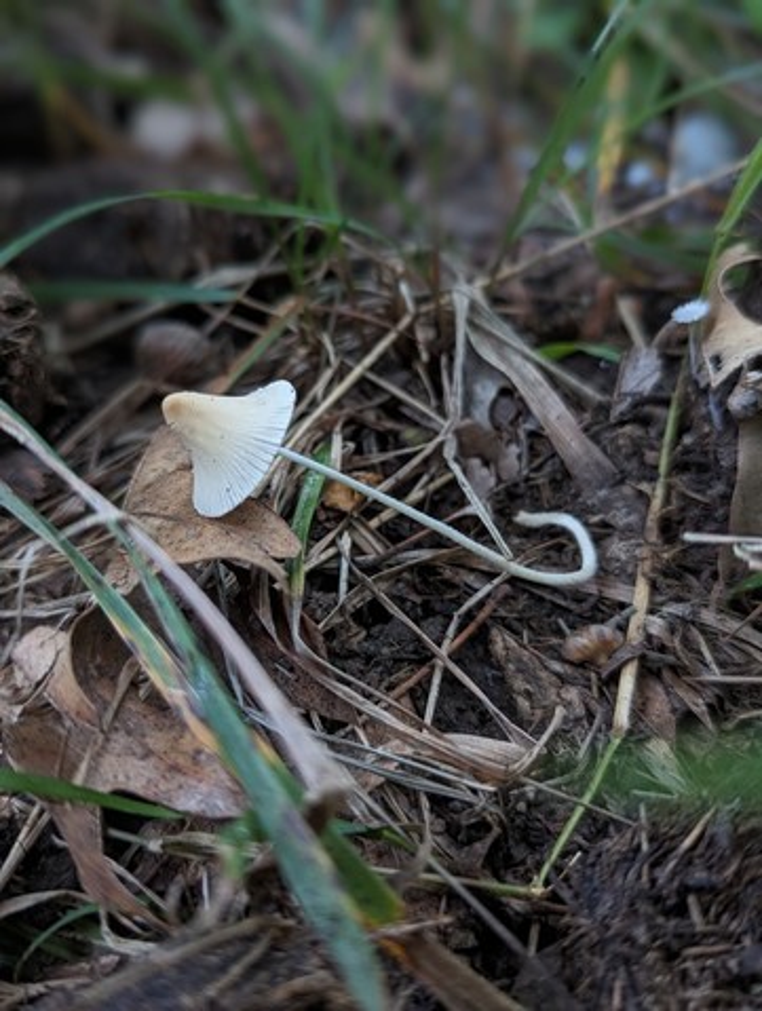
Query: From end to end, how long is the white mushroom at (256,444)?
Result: ~77 mm
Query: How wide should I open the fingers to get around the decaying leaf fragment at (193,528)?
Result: ~25 mm
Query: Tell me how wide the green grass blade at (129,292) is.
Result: ~4 mm
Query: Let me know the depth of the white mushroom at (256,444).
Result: ~307 mm
